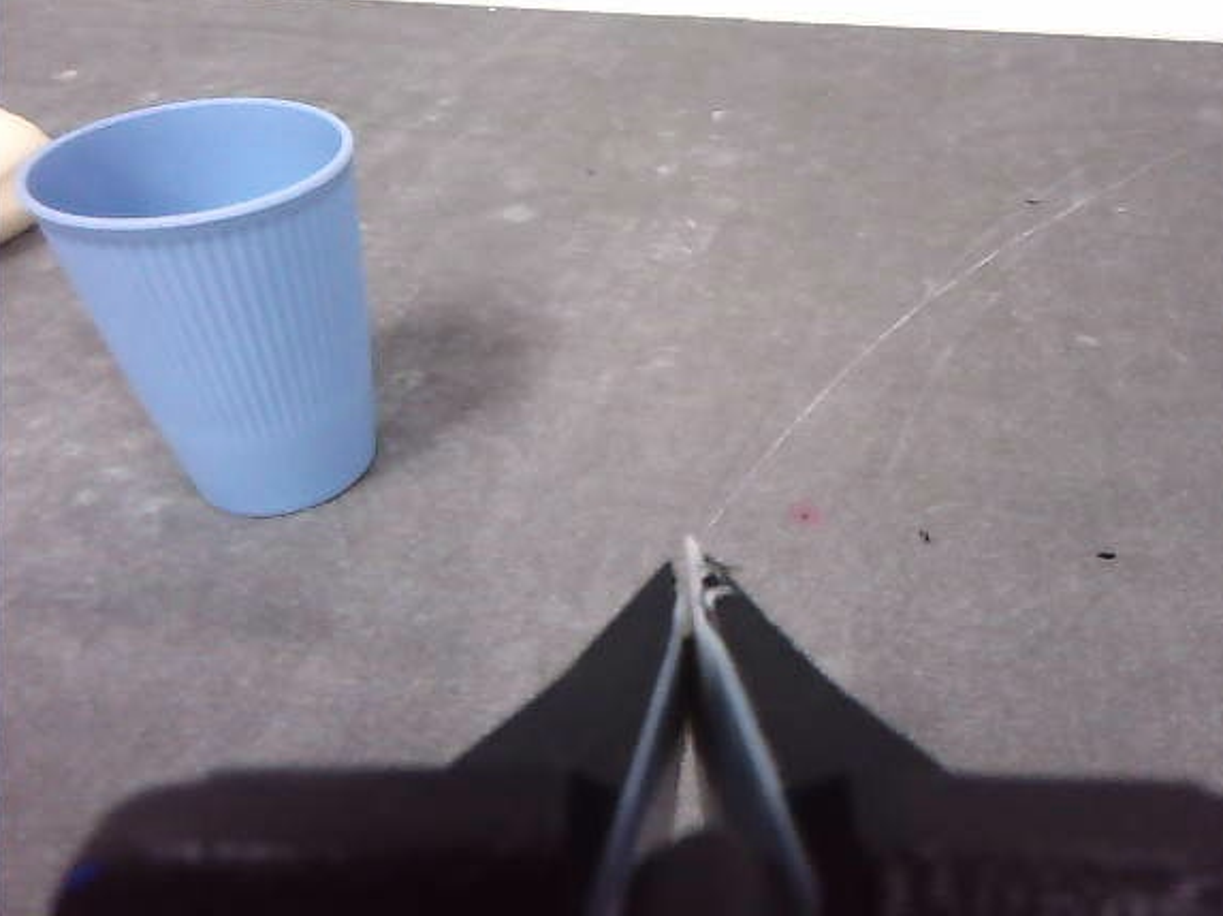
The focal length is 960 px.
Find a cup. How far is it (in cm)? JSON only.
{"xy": [197, 220], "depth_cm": 22.9}
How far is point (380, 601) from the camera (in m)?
0.273
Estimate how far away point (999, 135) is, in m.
0.537
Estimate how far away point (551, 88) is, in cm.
59.6
